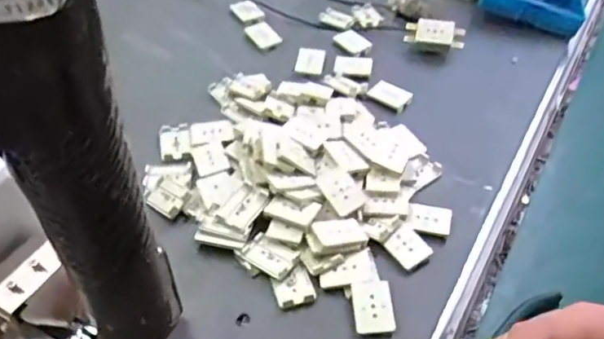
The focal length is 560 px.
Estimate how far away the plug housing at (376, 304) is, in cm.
39.1
